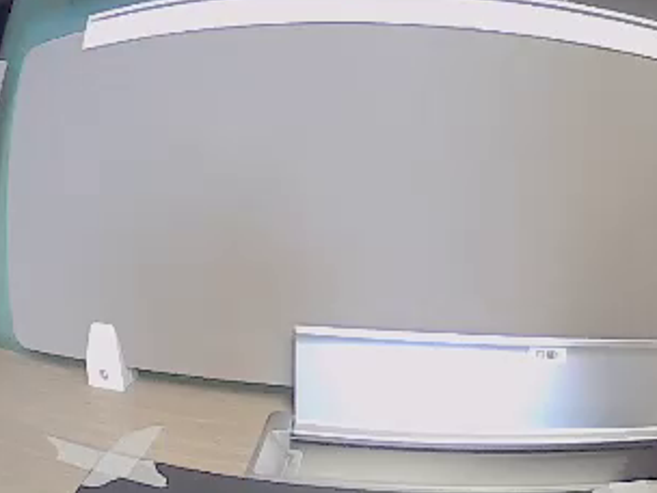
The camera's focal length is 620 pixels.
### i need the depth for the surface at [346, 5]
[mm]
about 427 mm

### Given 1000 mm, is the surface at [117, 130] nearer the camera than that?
yep

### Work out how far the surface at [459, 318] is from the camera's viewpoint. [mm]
about 469 mm

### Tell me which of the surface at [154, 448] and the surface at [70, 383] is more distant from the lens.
the surface at [70, 383]

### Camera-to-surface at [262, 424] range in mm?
about 469 mm

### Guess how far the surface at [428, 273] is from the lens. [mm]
about 464 mm

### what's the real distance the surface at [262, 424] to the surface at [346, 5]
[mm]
about 331 mm

